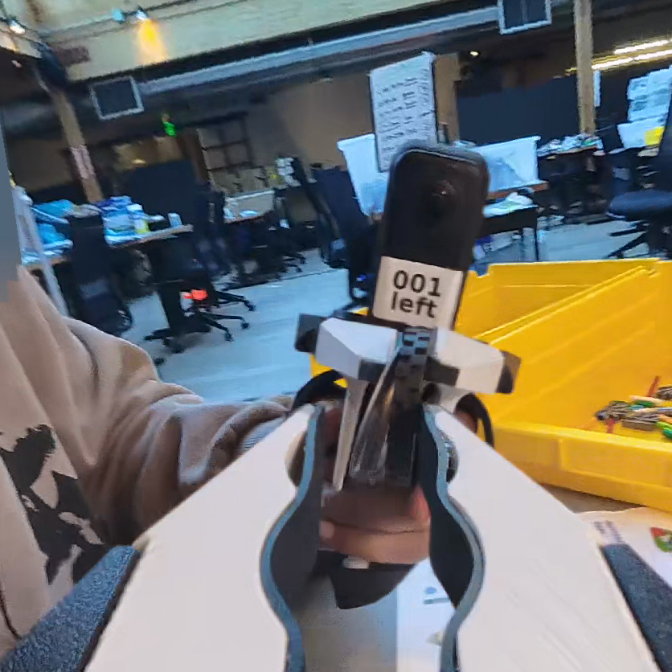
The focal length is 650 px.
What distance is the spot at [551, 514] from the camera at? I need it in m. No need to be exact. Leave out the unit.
0.09
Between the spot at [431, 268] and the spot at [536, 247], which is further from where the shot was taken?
spot at [536, 247]
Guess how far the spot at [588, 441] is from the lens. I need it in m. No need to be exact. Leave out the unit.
0.39
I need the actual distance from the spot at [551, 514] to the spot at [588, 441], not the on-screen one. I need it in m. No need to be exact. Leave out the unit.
0.32
